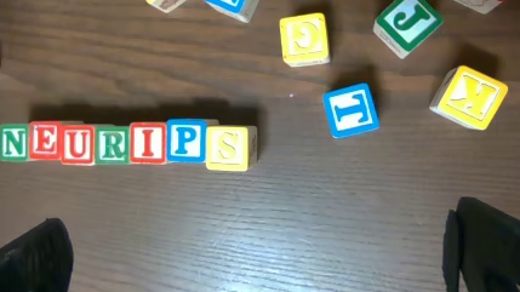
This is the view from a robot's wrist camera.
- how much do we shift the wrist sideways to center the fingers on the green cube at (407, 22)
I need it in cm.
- Something like 9.8 cm to the right.
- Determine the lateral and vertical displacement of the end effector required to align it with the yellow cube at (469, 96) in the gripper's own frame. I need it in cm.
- Move the gripper 13.1 cm to the right and 2.5 cm down.
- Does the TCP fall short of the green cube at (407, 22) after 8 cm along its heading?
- yes
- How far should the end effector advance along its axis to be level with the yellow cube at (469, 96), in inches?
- 5.7 in from the fingertips.
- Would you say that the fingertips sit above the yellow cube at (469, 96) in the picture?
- No.
